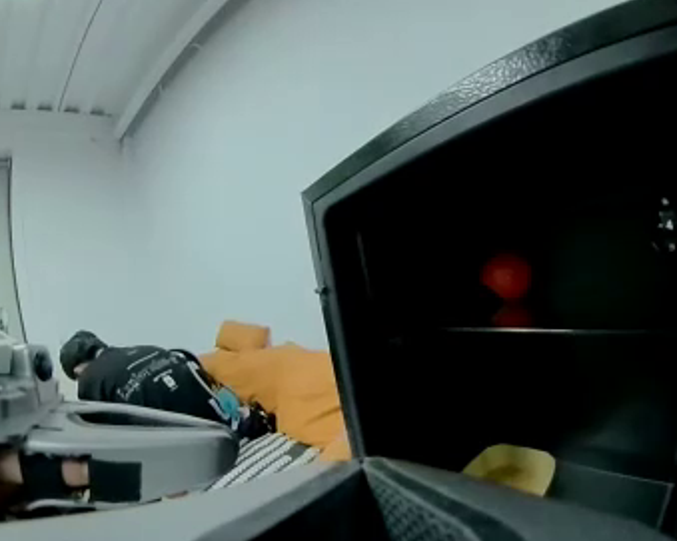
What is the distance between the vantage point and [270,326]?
149.0 cm

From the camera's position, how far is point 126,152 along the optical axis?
8.023 feet

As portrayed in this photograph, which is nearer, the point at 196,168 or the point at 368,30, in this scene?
the point at 368,30

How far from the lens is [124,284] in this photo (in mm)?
2258

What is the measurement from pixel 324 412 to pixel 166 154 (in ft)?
6.664

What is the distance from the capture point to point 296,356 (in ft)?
3.946

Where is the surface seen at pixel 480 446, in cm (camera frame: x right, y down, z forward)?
(22.4, 27.5, 39.6)

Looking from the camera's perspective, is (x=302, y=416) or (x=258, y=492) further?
(x=302, y=416)

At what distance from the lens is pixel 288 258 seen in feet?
4.476

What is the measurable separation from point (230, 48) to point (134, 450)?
2.011 metres

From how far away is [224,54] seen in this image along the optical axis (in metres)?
1.536

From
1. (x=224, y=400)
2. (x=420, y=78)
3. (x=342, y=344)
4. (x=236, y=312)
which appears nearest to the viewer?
(x=342, y=344)

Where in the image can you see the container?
(512, 470)

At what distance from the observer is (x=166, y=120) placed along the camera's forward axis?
195.5 centimetres

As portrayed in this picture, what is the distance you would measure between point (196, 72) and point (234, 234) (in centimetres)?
115.5

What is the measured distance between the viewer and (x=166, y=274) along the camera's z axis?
6.935ft

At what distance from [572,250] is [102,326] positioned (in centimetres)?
279.0

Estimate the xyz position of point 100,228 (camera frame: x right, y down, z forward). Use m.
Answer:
(-1.999, -0.400, 2.217)
